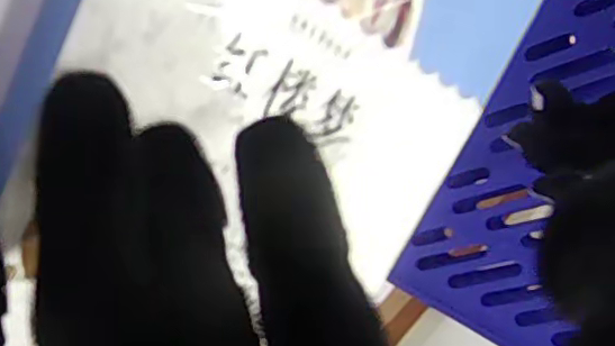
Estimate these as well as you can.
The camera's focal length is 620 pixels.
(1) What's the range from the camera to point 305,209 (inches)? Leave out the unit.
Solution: 4.3
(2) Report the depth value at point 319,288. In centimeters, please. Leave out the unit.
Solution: 10.0
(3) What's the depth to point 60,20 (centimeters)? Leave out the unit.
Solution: 11.4
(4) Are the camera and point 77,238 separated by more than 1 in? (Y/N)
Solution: Y
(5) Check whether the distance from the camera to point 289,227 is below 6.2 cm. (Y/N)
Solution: N
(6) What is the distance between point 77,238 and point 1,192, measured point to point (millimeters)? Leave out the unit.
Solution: 34
